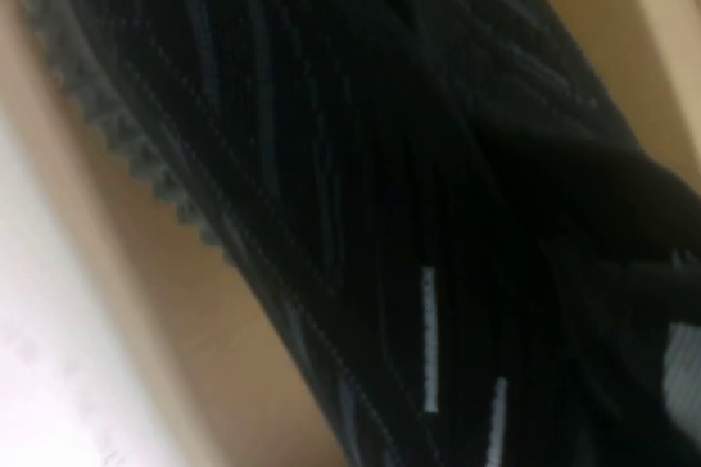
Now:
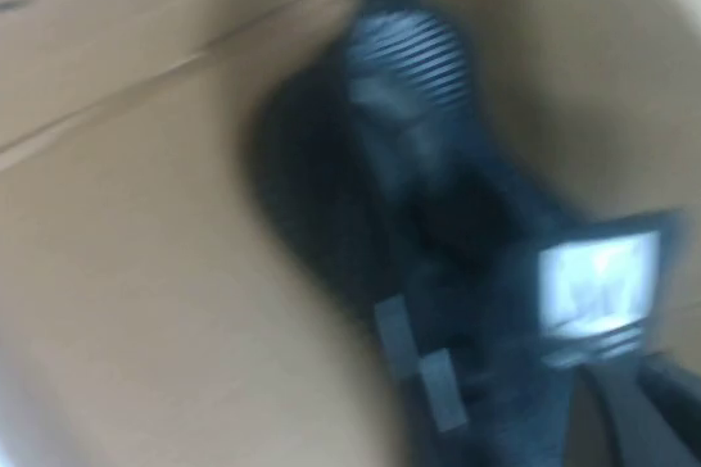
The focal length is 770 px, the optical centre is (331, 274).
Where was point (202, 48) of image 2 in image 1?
out of view
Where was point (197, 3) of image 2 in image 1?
out of view
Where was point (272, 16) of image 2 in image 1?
out of view
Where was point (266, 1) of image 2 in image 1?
out of view
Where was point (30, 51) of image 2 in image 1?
out of view
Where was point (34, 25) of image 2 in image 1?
out of view
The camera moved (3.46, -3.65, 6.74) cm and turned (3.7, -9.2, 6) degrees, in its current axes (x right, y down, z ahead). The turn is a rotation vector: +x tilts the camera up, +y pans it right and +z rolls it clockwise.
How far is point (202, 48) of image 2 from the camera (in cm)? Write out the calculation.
Match in image 1: out of view, so can't triangulate
Depth by eye ≈ 30.3 cm
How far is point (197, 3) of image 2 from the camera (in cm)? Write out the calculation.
Match in image 1: out of view, so can't triangulate
Depth by eye ≈ 30.8 cm
